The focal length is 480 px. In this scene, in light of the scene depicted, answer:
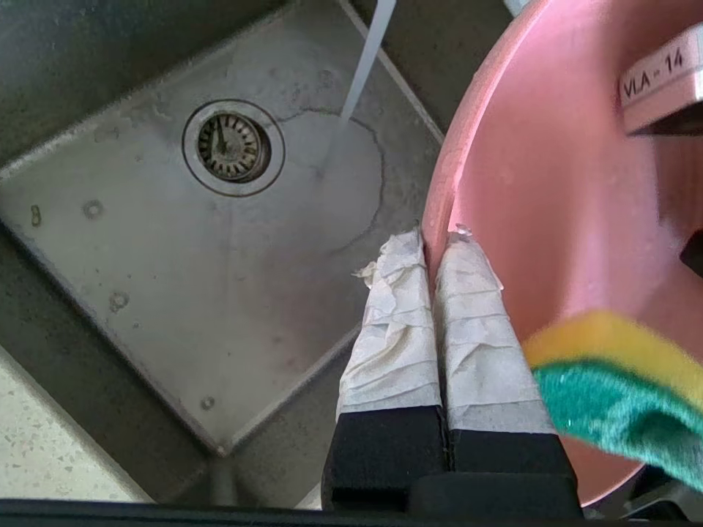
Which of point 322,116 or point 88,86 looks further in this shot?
point 322,116

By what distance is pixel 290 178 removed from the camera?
59.6cm

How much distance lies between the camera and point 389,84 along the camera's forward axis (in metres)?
0.643

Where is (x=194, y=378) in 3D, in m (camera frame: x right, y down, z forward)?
(-0.175, 0.129, 0.539)

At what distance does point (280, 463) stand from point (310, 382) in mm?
129

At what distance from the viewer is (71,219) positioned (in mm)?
526

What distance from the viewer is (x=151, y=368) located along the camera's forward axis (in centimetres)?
52.9

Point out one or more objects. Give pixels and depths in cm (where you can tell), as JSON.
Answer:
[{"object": "drain strainer", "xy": [233, 148], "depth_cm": 58.5}, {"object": "plate", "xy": [567, 183]}]

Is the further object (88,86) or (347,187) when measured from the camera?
(347,187)

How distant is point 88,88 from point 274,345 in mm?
331

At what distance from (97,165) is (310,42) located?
302 millimetres

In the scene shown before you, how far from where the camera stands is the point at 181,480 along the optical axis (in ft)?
1.307

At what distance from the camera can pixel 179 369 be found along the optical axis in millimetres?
537

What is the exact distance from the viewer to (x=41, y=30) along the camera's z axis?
39.0 cm

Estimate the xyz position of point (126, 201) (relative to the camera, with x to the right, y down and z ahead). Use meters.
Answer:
(-0.250, -0.069, 0.544)

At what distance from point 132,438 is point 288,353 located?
0.216 meters

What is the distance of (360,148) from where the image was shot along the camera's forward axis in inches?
24.61
